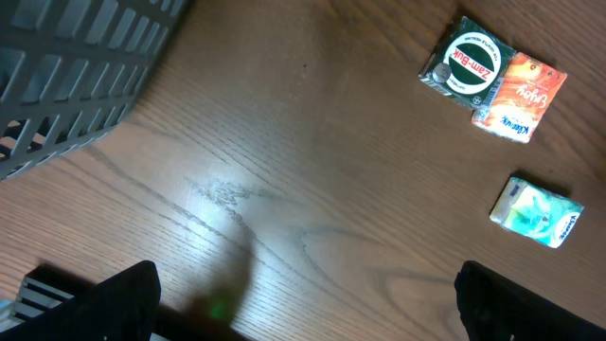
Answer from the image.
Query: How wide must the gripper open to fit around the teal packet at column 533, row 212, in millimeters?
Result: 51 mm
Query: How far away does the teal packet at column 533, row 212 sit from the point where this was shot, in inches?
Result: 12.5 in
